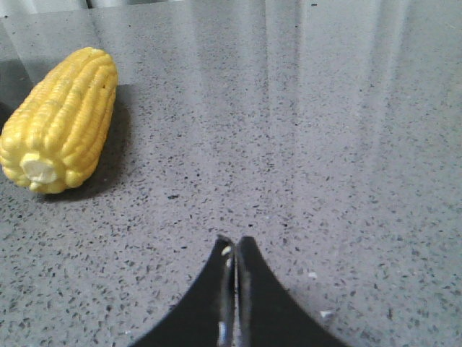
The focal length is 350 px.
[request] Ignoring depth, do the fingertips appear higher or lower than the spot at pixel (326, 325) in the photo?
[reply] In the photo, the fingertips appear higher than the spot at pixel (326, 325).
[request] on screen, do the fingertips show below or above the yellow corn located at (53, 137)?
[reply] The fingertips appear below the yellow corn located at (53, 137) in the photo.
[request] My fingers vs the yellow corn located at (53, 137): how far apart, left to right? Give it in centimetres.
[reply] Estimate: 9.2 centimetres to the left.
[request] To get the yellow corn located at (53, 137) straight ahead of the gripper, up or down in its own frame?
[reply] It's up in the gripper's frame.
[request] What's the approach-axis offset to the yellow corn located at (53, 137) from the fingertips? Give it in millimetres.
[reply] 80 millimetres forward.
